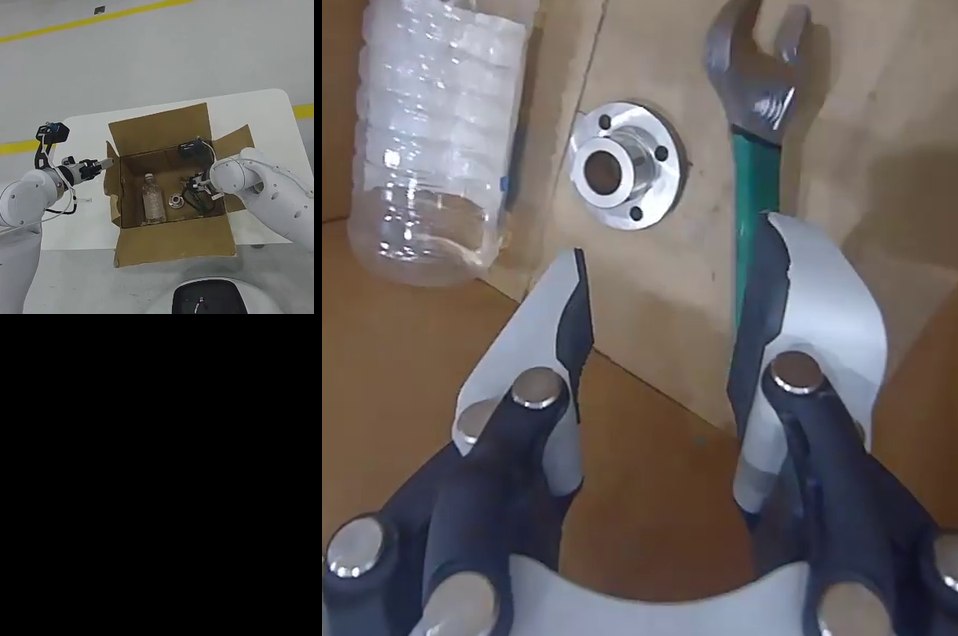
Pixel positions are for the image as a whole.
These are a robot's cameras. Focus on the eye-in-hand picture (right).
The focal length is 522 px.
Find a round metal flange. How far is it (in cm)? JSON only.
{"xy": [629, 164], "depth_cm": 21.0}
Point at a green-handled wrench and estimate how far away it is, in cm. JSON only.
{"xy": [755, 141], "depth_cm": 17.9}
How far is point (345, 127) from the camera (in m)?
0.254
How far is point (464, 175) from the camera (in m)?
0.230
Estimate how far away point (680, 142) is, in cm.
21.6
